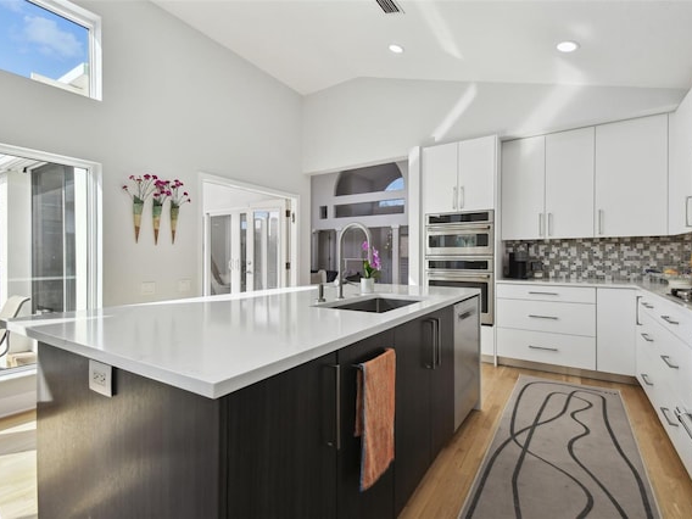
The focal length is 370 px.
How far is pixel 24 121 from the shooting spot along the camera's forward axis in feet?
8.92

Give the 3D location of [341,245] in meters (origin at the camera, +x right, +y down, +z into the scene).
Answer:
(-0.02, -0.08, 2.11)

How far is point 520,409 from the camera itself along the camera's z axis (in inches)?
103

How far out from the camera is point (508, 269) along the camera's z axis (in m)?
3.94

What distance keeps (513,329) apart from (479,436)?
1.61 metres

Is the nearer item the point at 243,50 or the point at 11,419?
the point at 11,419

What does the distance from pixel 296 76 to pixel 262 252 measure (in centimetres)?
255

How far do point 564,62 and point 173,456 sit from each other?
12.2 feet

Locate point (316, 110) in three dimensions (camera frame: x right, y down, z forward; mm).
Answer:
(-416, -2101, 5284)

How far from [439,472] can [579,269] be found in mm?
2831

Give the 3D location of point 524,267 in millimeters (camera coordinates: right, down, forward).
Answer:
(1831, 81, 3783)

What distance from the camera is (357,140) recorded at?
4.89 meters

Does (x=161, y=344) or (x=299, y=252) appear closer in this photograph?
(x=161, y=344)

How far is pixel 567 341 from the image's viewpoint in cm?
331

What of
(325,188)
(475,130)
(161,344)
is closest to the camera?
(161,344)

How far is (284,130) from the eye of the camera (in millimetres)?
5086

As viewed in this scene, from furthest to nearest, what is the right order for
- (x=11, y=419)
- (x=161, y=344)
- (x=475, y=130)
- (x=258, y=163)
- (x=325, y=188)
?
(x=325, y=188) > (x=258, y=163) > (x=475, y=130) > (x=11, y=419) > (x=161, y=344)

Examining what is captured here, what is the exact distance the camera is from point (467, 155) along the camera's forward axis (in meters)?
3.84

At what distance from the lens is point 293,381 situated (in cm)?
99

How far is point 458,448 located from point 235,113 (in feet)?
13.2

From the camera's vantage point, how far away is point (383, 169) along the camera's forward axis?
6.14 metres

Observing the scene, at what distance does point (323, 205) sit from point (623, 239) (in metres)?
4.47

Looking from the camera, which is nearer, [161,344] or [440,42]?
[161,344]
